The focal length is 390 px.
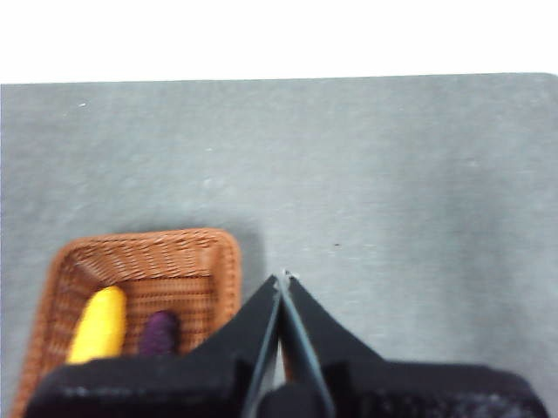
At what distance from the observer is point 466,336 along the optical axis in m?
0.419

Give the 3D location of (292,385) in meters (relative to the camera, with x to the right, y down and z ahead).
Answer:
(0.001, 0.030, 0.066)

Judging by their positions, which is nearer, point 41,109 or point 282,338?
point 282,338

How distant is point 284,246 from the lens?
0.472m

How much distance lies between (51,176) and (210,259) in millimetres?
263

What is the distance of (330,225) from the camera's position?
0.484 m

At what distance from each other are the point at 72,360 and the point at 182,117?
13.51 inches

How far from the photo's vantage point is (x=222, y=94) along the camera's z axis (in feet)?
1.937

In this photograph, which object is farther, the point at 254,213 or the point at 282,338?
the point at 254,213

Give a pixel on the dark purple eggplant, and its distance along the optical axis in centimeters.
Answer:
(159, 332), 37.9 centimeters

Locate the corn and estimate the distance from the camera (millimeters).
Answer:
(98,325), 383 millimeters

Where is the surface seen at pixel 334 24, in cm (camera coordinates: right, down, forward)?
(6.2, -23.6, 50.8)

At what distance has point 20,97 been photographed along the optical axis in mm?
594

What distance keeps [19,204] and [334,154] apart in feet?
1.356

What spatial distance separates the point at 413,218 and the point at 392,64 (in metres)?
0.238

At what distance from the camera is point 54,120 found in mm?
571

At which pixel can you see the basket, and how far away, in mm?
(139, 262), 430 mm

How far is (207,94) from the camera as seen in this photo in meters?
0.591

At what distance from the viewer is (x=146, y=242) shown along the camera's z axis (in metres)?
0.410

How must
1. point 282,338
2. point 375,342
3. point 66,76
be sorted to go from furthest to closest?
point 66,76, point 375,342, point 282,338
